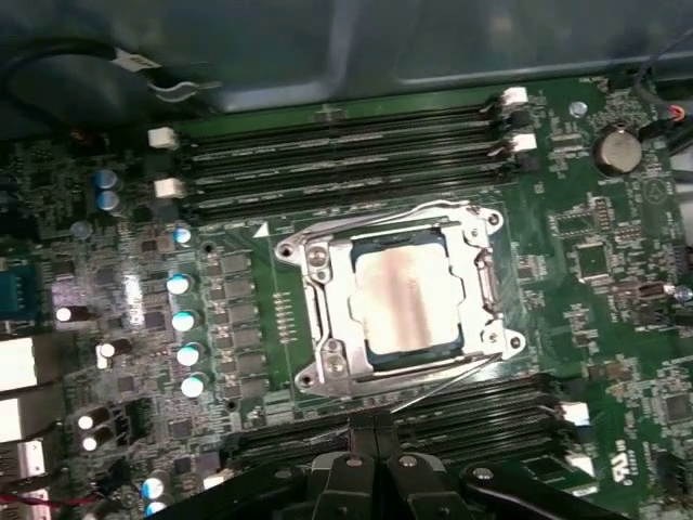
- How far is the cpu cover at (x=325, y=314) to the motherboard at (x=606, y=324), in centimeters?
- 13.1 cm
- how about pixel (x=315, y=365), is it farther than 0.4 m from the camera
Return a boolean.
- false
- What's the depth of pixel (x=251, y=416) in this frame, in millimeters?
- 178 mm
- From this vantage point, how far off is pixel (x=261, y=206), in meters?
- 0.182 m
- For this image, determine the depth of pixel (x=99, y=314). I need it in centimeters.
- 17.5 cm
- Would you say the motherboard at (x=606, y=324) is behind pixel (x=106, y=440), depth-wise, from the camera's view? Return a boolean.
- true
